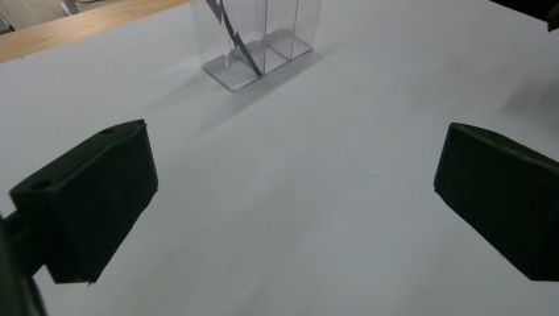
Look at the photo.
What distance is the stick seen at <239, 41> from the camera at in cm?
26 centimeters.

For this image, is the camera closer to pixel <389, 174> or not, when compared with pixel <154, 286>? Answer yes or no.
No.

What distance separates the organizer seen at <264, 40> from pixel <394, 94> in cm?
15 centimeters.

I'm wondering how far pixel <404, 46> is from the stick seen at <239, 41>. Measure in cm.
23 centimeters.

In terms of distance from the camera, does the organizer seen at <264, 40> exceed pixel <404, 46>? Answer yes or no.
No.

How much more remote from the camera is pixel <90, 17> than pixel <222, 144> in cm?
14 centimeters.

the depth at pixel <210, 281> in cm?
19 centimeters.

From where this photo was taken, how far away is pixel <394, 94> in cm?
31 centimeters.

